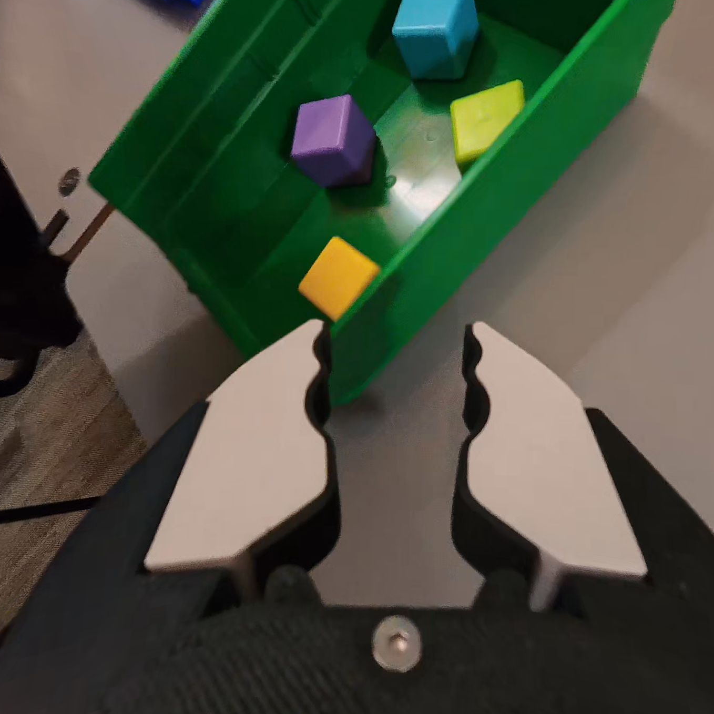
what is distance of the point at x=148, y=346 to the camera
In meters, please.

approx. 0.390m

Can you tell how much farther the camera is from the point at x=141, y=316 than from the point at x=642, y=47, in meters?

approx. 0.212m

How far does the point at x=399, y=316 lie from the point of view of this shot, in meters?

approx. 0.227m

The point at x=712, y=541 is how far from the camera, in meters?

approx. 0.062m

delta depth the point at x=127, y=84 vs the point at x=623, y=336, in meters?

approx. 0.262m

